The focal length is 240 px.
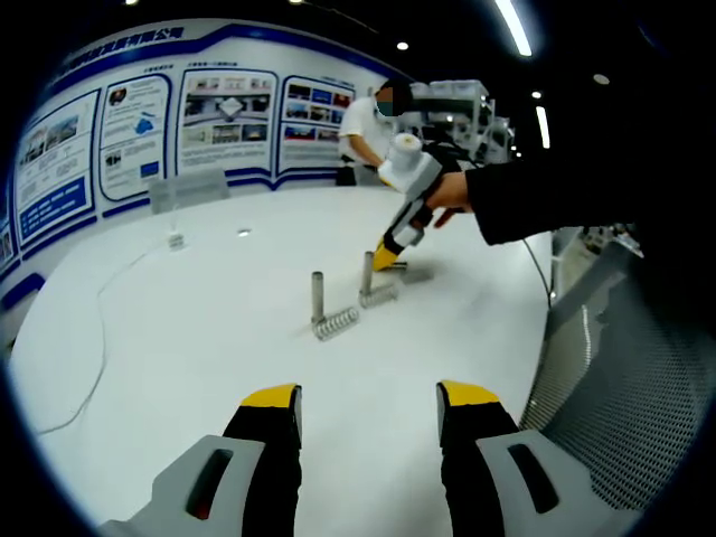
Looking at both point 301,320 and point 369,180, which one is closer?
point 301,320

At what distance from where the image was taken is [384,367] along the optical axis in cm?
20.3

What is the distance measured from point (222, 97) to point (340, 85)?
53.23 inches

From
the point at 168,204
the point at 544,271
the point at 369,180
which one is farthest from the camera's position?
the point at 369,180

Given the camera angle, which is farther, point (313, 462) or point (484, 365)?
point (484, 365)

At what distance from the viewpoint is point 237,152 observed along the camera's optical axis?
1.72 meters

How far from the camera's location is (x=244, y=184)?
1915 mm

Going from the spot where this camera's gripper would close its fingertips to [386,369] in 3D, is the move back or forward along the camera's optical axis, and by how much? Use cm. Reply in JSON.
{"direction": "forward", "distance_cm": 8.6}

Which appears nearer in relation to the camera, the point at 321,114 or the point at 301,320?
the point at 301,320

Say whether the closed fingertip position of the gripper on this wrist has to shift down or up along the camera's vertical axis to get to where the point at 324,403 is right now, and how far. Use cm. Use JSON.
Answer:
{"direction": "down", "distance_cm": 4.1}

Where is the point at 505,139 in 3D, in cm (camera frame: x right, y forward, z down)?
(206.1, 260.8, -198.4)

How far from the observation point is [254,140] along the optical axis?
1778mm

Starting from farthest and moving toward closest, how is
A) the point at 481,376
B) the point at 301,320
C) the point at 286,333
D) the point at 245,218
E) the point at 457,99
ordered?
the point at 457,99
the point at 245,218
the point at 301,320
the point at 286,333
the point at 481,376

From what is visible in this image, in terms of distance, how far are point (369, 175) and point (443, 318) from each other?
138.4cm

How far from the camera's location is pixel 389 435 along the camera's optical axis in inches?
5.58

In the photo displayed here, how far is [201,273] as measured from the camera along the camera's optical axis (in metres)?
0.32

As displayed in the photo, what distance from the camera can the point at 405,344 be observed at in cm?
23.3

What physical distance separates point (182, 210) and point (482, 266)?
1.03 metres

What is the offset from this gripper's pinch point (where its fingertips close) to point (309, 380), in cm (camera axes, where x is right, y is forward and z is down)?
(-5.0, 6.6, 3.1)

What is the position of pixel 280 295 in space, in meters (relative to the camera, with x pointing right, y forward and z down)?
(-0.107, 0.289, 0.027)

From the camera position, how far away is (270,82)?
1.56 m

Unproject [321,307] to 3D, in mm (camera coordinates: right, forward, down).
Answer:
(-44, 240, 33)

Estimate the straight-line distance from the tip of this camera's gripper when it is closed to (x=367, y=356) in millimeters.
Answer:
100

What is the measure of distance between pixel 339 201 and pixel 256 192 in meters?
1.59

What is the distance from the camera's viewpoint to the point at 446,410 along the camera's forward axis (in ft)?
0.26

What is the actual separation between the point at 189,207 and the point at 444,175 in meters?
0.98

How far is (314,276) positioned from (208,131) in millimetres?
2150
